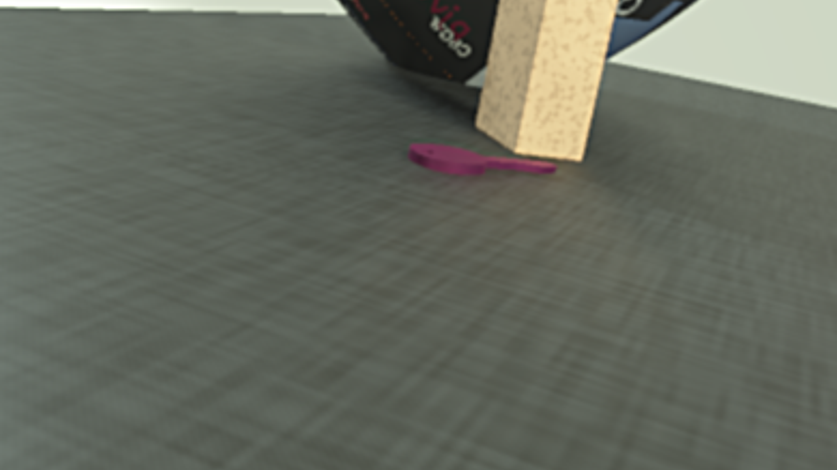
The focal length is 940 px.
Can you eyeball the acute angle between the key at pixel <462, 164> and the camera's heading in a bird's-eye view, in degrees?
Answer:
Approximately 66 deg.
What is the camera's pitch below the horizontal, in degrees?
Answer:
Approximately 16 deg.
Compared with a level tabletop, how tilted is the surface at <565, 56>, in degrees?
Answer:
Approximately 90 deg.
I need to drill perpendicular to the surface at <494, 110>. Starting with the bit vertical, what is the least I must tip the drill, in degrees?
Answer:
Approximately 90 deg.
